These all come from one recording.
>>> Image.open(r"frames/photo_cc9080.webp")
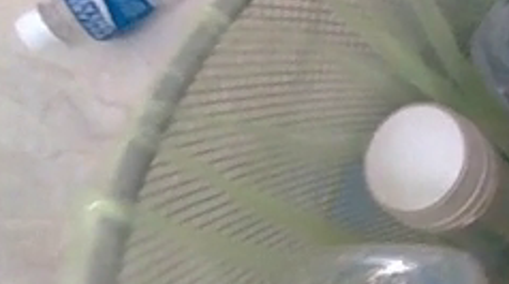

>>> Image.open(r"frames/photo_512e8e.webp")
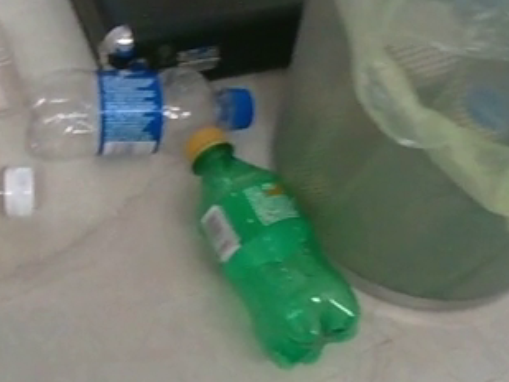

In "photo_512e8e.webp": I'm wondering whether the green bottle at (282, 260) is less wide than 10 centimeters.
yes
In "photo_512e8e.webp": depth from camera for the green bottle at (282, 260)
37.1 centimeters
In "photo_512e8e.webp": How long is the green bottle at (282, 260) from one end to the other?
15.7 centimeters
